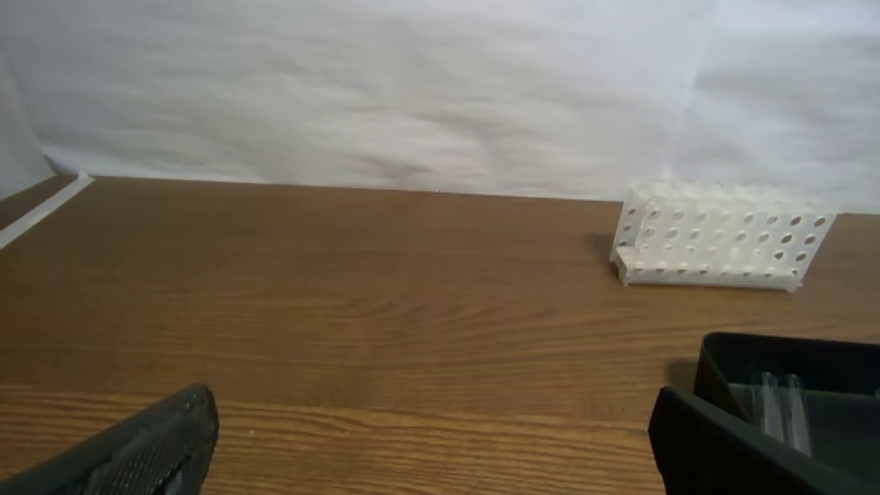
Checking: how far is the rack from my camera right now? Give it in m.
0.437 meters
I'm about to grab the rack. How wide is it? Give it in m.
0.102 meters
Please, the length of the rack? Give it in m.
0.193 meters
